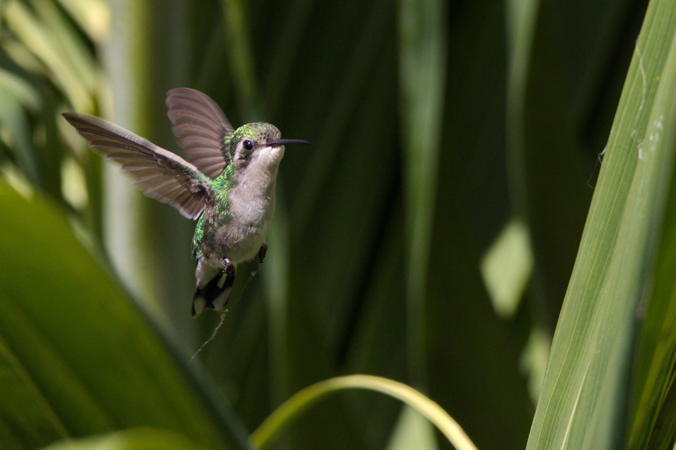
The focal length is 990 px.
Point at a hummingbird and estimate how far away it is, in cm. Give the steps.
Location: (203, 183)
Edges: (74, 112), (262, 262)
Size in pixels = sqrt((262 - 74)^2 + (262 - 112)^2) = 241 px
Physical size ≈ 7.4 cm
Depth = focal length * physical size / size in pixels = 990 * 7.4 / 241 = 30.4 cm
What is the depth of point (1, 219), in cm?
23.9
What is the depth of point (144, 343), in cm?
26.3
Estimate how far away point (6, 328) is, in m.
0.253
